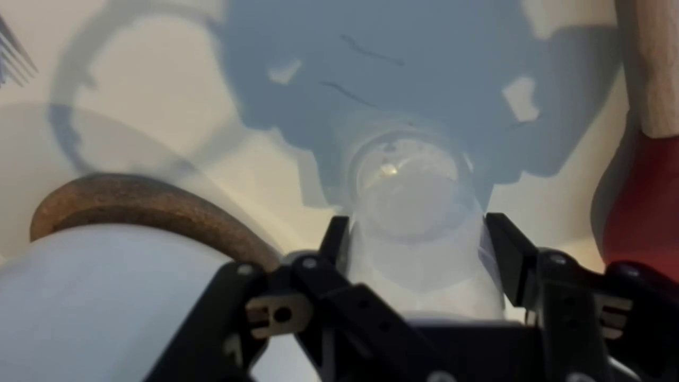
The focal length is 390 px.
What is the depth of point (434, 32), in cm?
14.9
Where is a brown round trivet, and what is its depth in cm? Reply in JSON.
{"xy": [144, 197], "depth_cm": 20.9}
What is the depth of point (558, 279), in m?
0.111
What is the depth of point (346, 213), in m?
0.204
